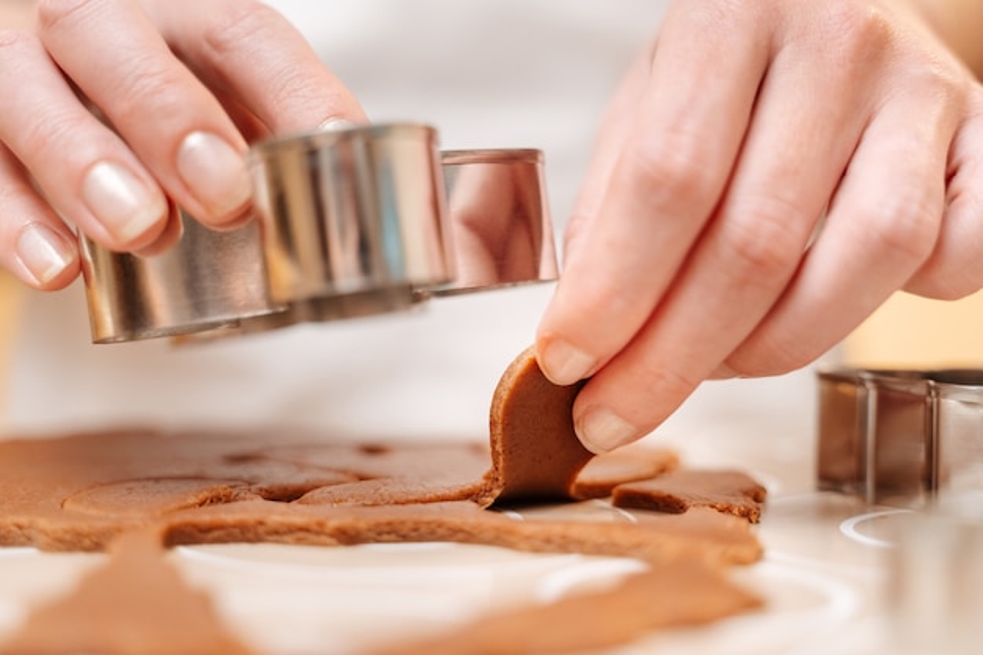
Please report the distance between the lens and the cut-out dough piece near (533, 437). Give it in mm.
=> 306
